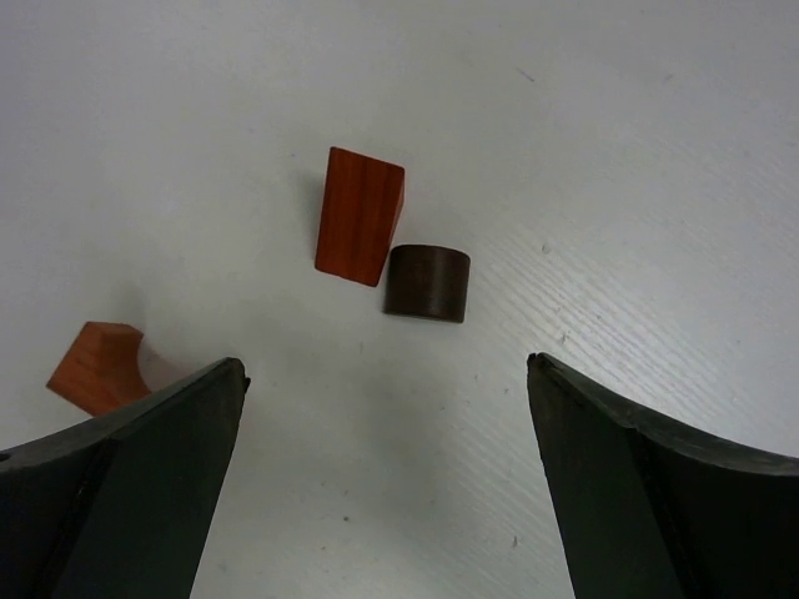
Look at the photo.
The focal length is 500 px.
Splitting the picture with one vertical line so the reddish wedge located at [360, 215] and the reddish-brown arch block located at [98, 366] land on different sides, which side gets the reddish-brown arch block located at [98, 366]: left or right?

left

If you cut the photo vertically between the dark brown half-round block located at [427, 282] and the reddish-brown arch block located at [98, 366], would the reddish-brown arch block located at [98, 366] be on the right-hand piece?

no

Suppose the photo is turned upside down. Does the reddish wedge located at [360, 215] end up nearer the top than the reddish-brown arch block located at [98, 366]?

no

